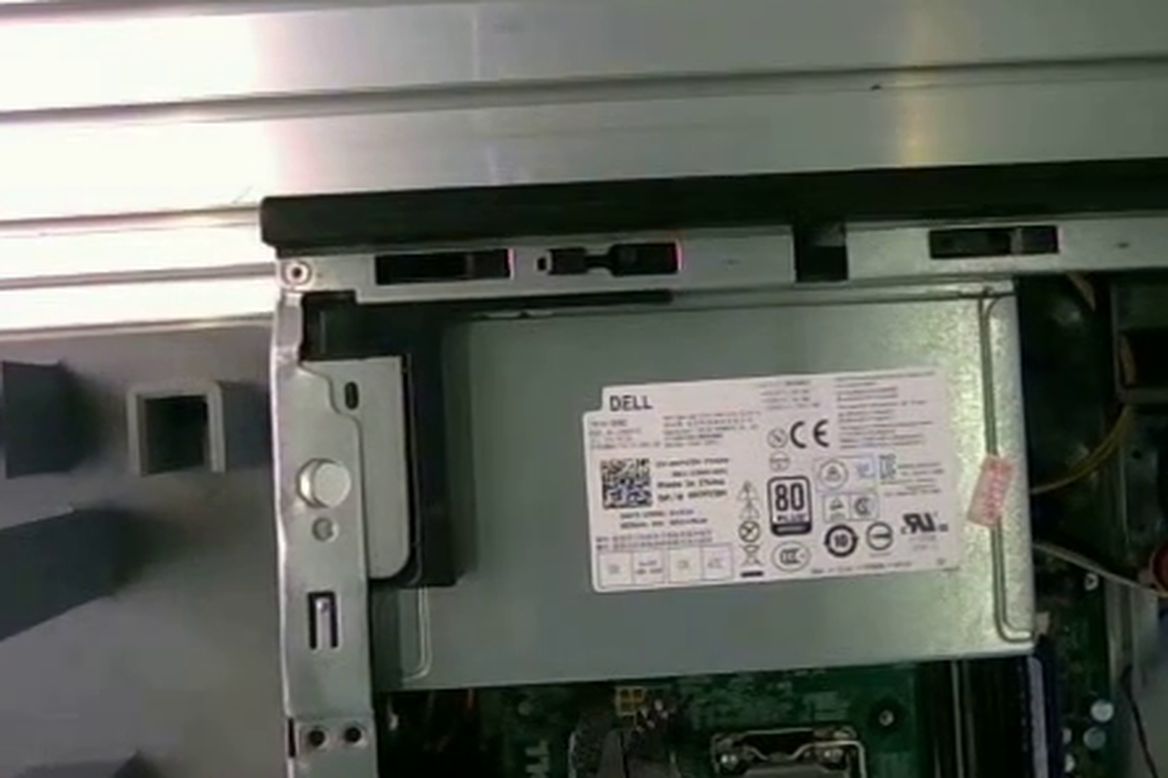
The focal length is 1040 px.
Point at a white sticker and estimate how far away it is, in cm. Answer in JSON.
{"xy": [784, 478], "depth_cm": 21.6}
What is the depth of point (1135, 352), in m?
0.224
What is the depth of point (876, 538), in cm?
21.6
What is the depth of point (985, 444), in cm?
21.7
